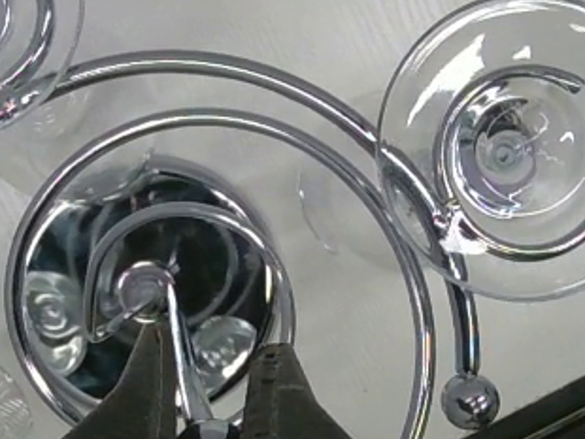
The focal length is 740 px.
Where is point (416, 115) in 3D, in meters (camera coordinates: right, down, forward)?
(0.028, -0.023, 0.171)

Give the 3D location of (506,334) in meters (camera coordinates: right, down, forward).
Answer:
(0.130, 0.070, 0.448)

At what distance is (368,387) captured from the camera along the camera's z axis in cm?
43.5

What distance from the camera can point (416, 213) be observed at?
0.175 m

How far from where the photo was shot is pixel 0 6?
179 mm

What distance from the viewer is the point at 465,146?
170 millimetres

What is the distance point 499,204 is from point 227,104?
0.268m

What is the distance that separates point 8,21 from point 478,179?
11.8cm

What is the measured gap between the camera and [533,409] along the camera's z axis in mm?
450

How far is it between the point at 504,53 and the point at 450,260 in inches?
1.90

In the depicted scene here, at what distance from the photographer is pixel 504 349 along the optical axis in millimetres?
448

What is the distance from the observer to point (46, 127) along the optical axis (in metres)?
0.399

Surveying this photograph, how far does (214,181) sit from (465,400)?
0.847 ft

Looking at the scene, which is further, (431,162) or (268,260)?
(268,260)

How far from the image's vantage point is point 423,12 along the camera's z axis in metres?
0.436

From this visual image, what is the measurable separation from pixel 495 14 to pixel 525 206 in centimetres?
4.4

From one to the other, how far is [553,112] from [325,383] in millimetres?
290

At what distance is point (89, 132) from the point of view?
0.404m

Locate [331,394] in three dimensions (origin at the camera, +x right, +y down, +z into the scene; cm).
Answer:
(2.3, 10.3, 43.1)

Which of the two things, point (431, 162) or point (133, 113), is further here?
point (133, 113)
